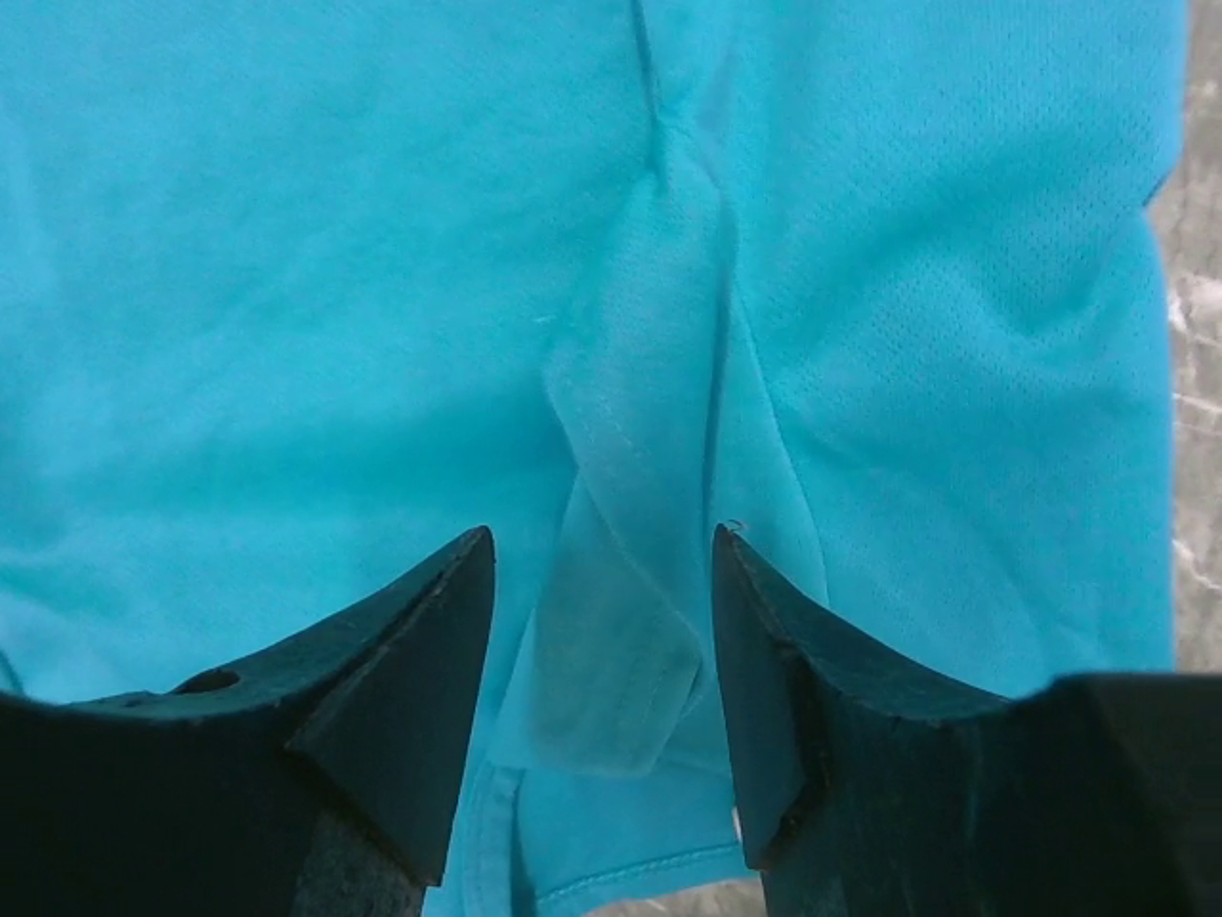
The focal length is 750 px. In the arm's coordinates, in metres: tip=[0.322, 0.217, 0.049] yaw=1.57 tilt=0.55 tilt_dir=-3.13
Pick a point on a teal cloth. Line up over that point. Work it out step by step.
Teal cloth: pixel (596, 277)
Where the gripper would land: (603, 510)
Error right in the image ≈ -0.001 m
Error up in the image ≈ 0.051 m
Image right, in the arm's axes = (cos(yaw), sin(yaw)) = (cos(1.57), sin(1.57)) = (0.001, 1.000)
Image up, in the arm's axes = (-sin(yaw), cos(yaw)) = (-1.000, 0.001)
Move = error right × image right + error up × image up = -0.001 × (0.001, 1.000) + 0.051 × (-1.000, 0.001) = (-0.051, -0.001) m
Goal = tip + move = (0.322, 0.217) + (-0.051, -0.001) = (0.271, 0.216) m
Length of the move = √((-0.051)² + (-0.001)²) = 0.051 m
Lined up before moving (within 0.02 m)? 0.051 ≥ 0.02, so no
